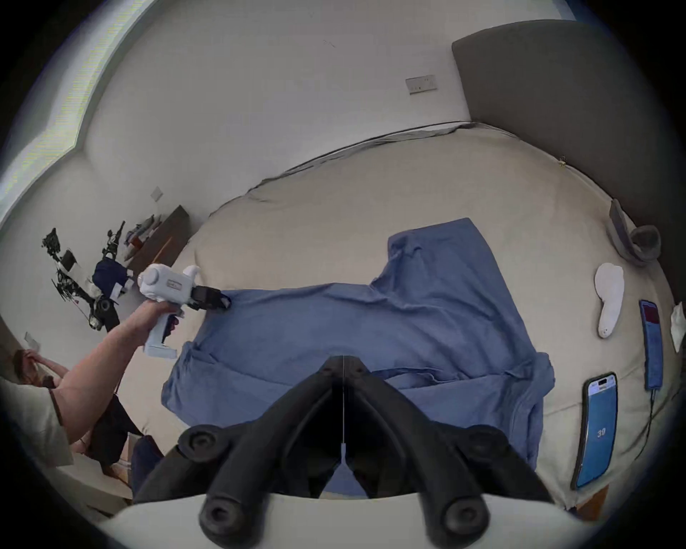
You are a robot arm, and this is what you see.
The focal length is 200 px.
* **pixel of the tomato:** Can't see any tomato.
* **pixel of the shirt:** (370,326)
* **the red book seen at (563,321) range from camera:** Not in view.
